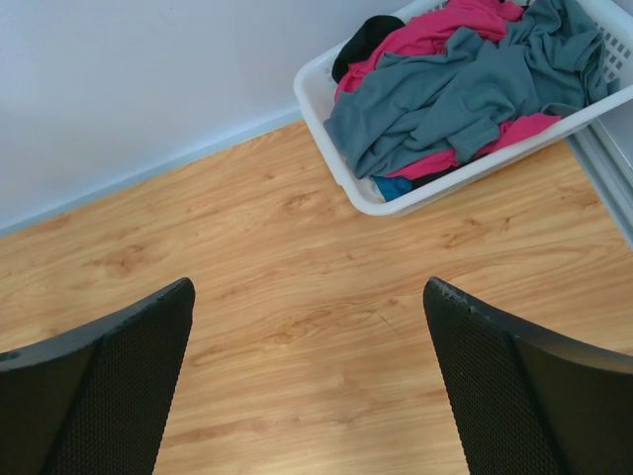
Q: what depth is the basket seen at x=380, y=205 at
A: Looks like 0.409 m.
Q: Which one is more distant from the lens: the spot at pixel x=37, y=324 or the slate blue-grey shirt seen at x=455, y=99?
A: The spot at pixel x=37, y=324.
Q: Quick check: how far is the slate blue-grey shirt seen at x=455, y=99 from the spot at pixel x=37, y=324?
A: It's about 0.734 m.
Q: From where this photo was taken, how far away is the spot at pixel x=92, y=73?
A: Depth: 0.524 m.
